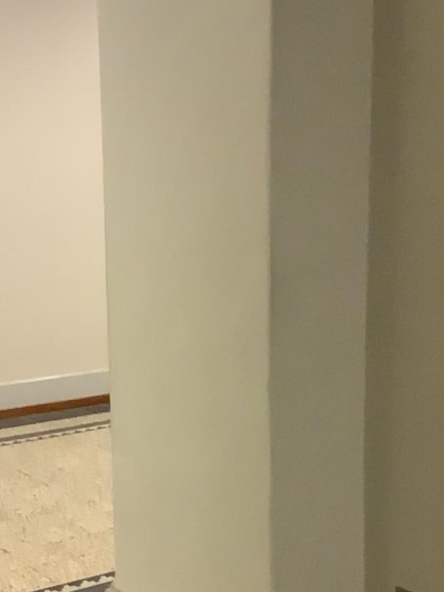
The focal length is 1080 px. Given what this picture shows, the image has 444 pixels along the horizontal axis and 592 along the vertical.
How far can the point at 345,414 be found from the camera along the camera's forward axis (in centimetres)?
278

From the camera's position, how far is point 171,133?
290 centimetres

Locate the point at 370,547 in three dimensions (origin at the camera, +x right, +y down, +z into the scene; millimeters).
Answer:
(396, 671, 2882)

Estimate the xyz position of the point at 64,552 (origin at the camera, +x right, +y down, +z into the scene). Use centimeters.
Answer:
(-62, 102, 420)

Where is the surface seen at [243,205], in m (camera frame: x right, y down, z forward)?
(0.05, -0.22, 2.67)

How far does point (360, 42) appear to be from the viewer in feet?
8.76

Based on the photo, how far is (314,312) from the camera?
269 centimetres

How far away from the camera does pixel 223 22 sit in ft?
8.76

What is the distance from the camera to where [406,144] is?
8.76 ft

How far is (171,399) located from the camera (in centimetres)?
300

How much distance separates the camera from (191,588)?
9.86ft

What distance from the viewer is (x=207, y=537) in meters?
2.92
